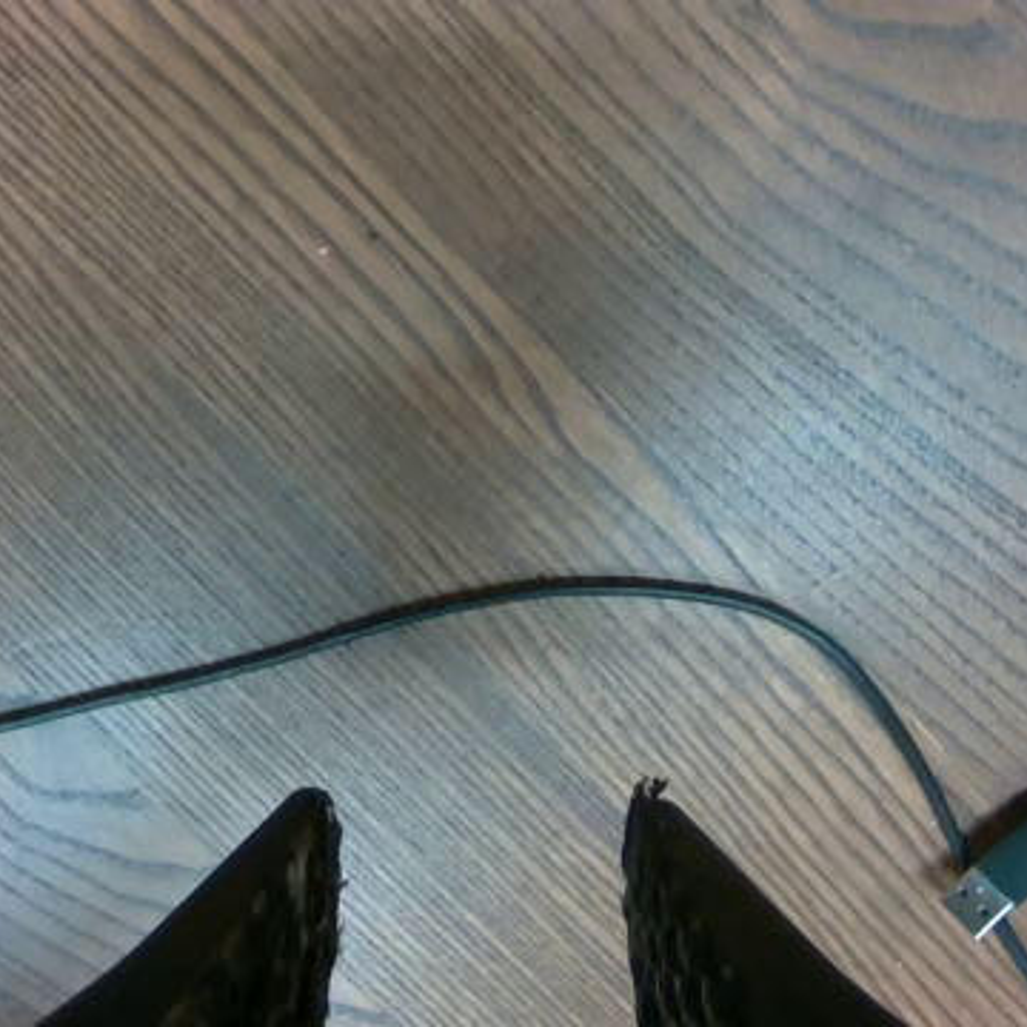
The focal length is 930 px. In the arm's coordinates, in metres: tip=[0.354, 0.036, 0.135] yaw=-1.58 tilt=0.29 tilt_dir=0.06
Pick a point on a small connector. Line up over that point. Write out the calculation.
Small connector: at (1014, 868)
Going straight down, the gripper lands at: (502, 556)
Offset right in the picture ≈ 0.132 m
Offset up in the picture ≈ -0.077 m
Picture right, in the arm's axes = (cos(yaw), sin(yaw)) = (cos(-1.58), sin(-1.58)) = (-0.009, -1.000)
Picture up, in the arm's axes = (-sin(yaw), cos(yaw)) = (1.000, -0.009)
Move = offset right * picture right + offset up * picture up = 0.132 * (-0.009, -1.000) + (-0.077) * (1.000, -0.009) = (-0.078, -0.131) m
Goal = tip + move = (0.354, 0.036) + (-0.078, -0.131) = (0.276, -0.095) m
Length of the move = sqrt((-0.078)^2 + (-0.131)^2) = 0.152 m
Lined up before moving (within 0.02 m)? 0.152 >= 0.02, so no
